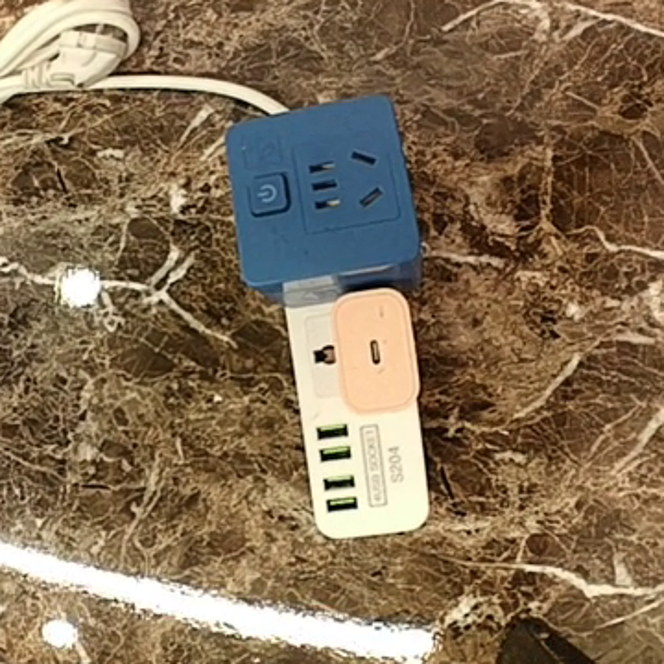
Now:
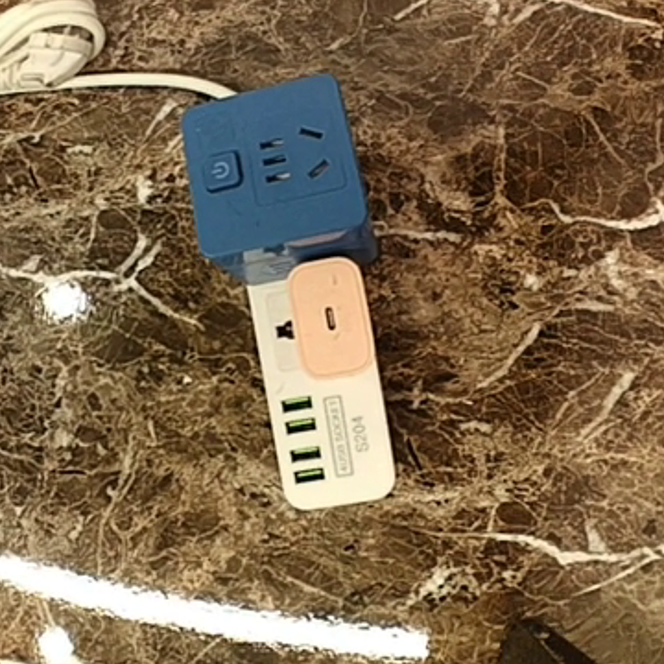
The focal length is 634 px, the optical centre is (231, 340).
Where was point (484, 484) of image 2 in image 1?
[515, 515]
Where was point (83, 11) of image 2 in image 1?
[118, 10]
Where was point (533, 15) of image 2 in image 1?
[585, 32]
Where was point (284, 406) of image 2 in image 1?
[319, 433]
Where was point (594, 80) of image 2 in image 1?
[644, 103]
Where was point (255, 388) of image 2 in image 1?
[288, 409]
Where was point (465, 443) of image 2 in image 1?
[499, 473]
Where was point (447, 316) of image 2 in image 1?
[487, 343]
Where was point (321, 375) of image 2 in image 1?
[363, 410]
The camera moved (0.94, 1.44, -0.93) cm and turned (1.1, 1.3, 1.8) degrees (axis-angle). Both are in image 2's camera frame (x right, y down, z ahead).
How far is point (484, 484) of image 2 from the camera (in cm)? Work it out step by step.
Match in image 1: (515, 515)
Lens distortion: too large to triangulate
Estimated depth ≈ 27.6 cm
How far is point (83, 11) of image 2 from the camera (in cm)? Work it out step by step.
Match in image 1: (118, 10)
Lens distortion: too large to triangulate
Estimated depth ≈ 29.6 cm
